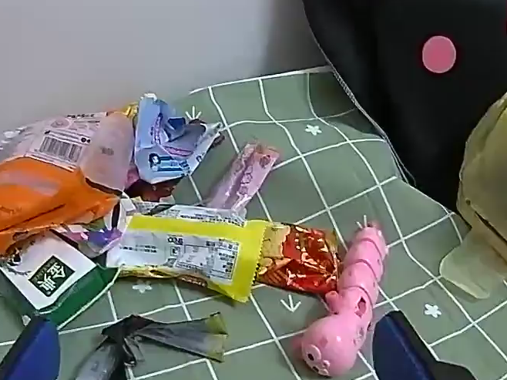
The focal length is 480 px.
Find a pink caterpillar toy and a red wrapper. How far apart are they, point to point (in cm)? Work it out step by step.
Pink caterpillar toy: pixel (332, 341), depth ≈ 26.0 cm
Red wrapper: pixel (297, 254), depth ≈ 34.2 cm
Offset across the image ≈ 4.3 cm
Depth offset = 34.2 − 26.0 = 8.2 cm
Straight-line distance = √(offset across the image² + depth offset²) = √(4.3² + 8.2²) = 9.3 cm
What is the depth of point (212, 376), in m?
0.28
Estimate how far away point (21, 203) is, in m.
0.30
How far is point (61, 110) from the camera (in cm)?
40.6
